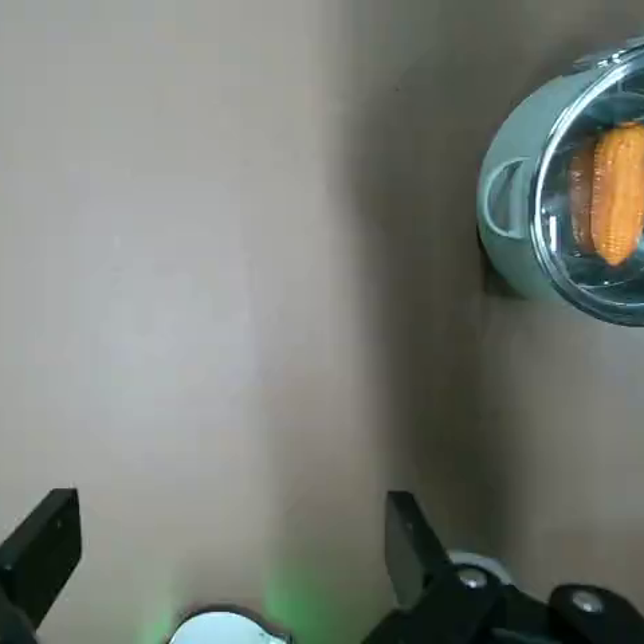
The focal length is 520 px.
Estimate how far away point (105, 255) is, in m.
0.594
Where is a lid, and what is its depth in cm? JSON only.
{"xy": [627, 275], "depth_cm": 53.4}
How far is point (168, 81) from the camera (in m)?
0.550
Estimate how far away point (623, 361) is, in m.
0.624
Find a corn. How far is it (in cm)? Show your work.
Pixel: (627, 148)
Edges: (615, 265), (626, 123)
Apparent size = √((626 − 615)² + (265 − 123)²) = 142 px
Actual size ≈ 13.4 cm
Distance = focal length × actual size / apparent size = 520 × 13.4 / 142 = 49.1 cm
